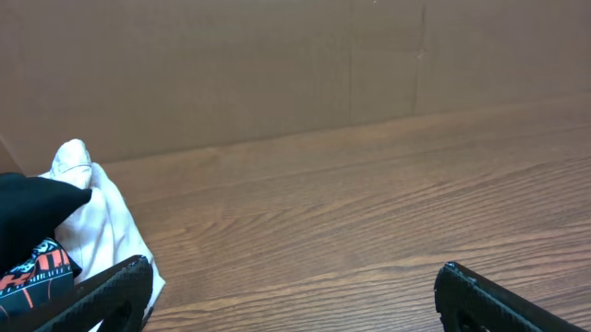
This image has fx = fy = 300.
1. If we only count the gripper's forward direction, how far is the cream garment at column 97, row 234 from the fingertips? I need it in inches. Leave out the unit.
6.6
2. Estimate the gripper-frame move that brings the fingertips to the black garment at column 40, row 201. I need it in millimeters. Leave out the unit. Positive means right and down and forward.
-205, 57, 130
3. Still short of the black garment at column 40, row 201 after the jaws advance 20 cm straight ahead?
No.
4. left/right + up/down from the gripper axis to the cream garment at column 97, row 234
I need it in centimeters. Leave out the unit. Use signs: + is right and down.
-20.0, 12.1
